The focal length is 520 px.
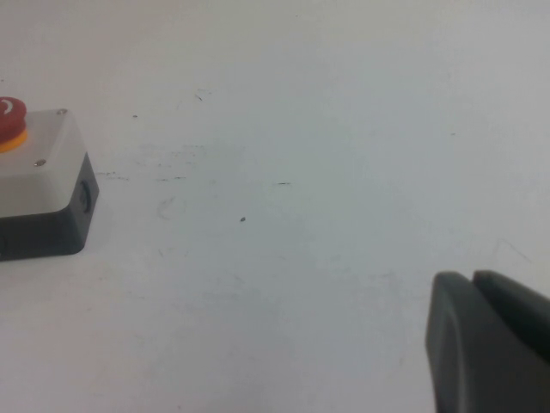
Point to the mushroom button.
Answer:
(9, 116)

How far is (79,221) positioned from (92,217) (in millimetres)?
32

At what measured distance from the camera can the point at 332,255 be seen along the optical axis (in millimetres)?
315

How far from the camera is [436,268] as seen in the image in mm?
302

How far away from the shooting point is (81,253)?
0.33 metres

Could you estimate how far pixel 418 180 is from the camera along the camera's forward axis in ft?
1.20

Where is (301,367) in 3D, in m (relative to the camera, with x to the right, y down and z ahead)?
(0.016, 0.077, 0.258)

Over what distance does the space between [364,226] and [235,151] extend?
13.0 cm

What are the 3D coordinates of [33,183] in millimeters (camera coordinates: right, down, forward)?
(-132, -16, 294)

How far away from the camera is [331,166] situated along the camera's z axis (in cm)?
38.7

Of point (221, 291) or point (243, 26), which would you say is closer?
point (221, 291)

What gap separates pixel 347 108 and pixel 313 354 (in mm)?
251

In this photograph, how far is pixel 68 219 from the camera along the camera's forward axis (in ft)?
1.03

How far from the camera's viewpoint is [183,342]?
275mm

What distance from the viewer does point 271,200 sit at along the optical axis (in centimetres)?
36.1

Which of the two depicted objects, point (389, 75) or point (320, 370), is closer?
point (320, 370)

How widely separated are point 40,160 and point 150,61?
289mm

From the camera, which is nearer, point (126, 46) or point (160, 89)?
point (160, 89)
